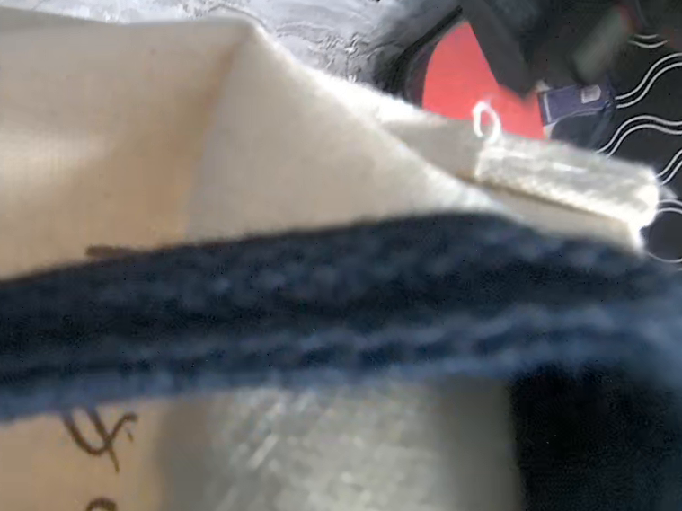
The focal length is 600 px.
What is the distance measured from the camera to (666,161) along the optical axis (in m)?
0.725

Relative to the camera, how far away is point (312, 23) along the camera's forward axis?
1.482 ft

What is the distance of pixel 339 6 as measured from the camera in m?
0.476

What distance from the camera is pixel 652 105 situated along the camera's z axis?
2.374 feet

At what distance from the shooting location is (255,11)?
415mm
